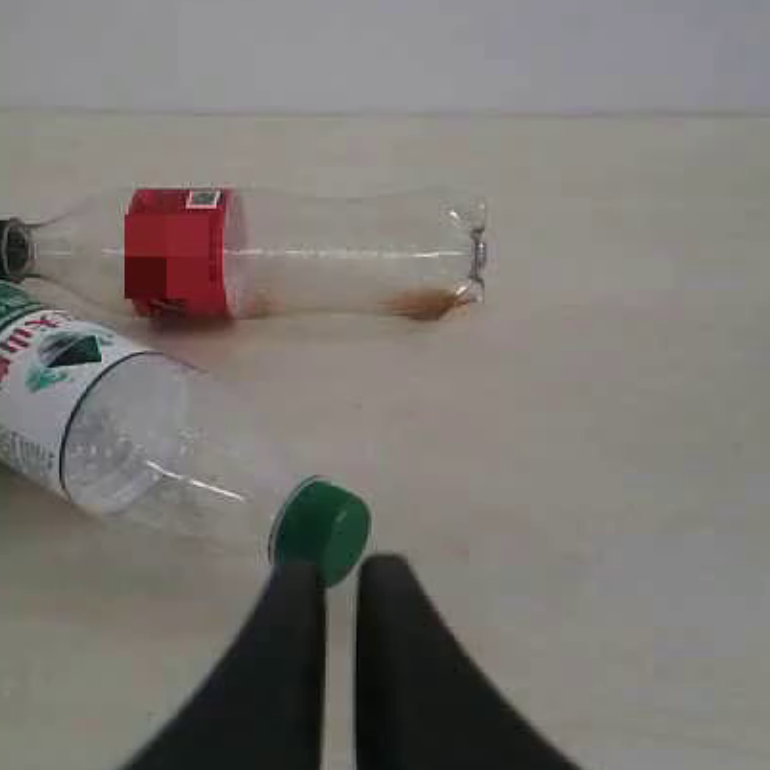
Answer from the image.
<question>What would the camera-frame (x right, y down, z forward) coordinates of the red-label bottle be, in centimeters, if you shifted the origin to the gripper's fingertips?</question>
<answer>[-4.7, -8.6, 31.8]</answer>
